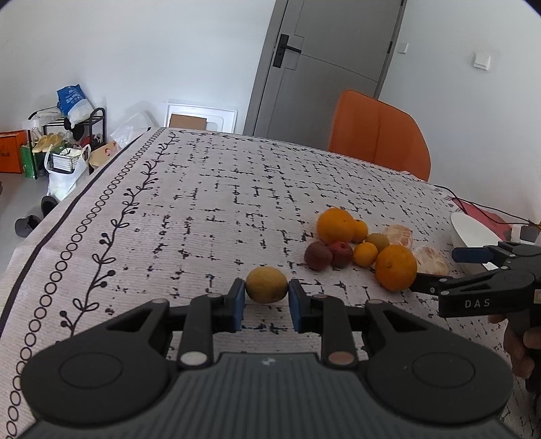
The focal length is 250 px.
Of the point at (392, 84) and the point at (226, 276), which sits deeper in the scene? -> The point at (392, 84).
Give me the range from the camera to the point at (343, 27). Roughly is fine. -> 1225 mm.
Can you tell how far the point at (456, 195) is from the camera? Roughly is fine. -> 927 mm.
From the viewpoint of this shot, is the point at (71, 157) under 2000 mm away? True or false? -> True.
What's the depth to the point at (308, 282)? Roughly is fine. -> 199 mm.
Distance of the point at (170, 233) from the lens? Roughly is fine. -> 201 mm.
